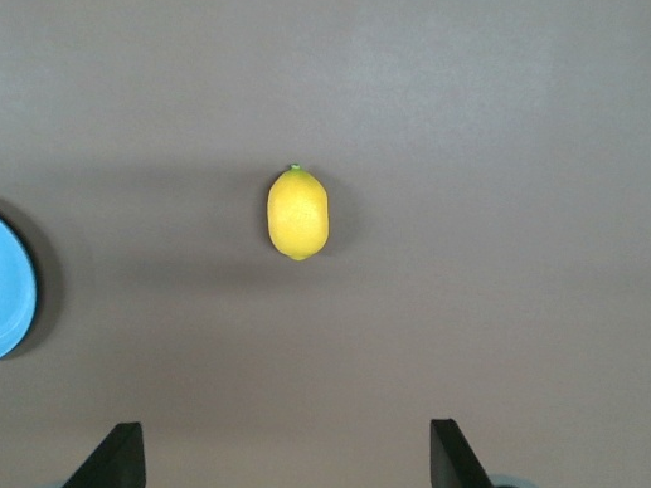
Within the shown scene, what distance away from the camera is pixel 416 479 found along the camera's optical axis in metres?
0.59

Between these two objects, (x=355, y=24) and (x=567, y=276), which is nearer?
(x=355, y=24)

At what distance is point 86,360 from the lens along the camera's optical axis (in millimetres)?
557

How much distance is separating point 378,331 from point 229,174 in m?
0.23

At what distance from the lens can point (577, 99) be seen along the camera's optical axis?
48.4 cm

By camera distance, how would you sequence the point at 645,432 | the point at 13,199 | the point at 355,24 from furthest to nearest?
the point at 645,432 → the point at 13,199 → the point at 355,24

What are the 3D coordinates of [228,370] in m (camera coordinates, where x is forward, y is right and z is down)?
(0.558, -0.112, 0.146)

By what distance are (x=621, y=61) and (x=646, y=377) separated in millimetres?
349

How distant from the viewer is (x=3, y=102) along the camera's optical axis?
491mm

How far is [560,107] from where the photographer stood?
48.5 centimetres

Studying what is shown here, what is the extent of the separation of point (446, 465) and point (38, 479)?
2.144 ft

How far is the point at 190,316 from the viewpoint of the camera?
1.781 feet

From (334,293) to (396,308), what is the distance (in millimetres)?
70

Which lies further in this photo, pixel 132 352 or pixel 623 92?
pixel 132 352

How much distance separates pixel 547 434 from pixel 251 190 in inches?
17.51

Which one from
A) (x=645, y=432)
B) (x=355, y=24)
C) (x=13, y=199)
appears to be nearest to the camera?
(x=355, y=24)

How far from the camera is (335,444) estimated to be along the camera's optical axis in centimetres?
57.8

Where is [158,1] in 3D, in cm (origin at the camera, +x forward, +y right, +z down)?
(46.8, -16.2, -23.4)

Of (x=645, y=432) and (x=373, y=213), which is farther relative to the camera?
(x=645, y=432)

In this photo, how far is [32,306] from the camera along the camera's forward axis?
1.698 ft

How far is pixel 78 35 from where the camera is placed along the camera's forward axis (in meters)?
0.48

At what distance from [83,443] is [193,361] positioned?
181mm

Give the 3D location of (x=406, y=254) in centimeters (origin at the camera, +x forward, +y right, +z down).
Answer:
(52.3, 8.6, 1.2)
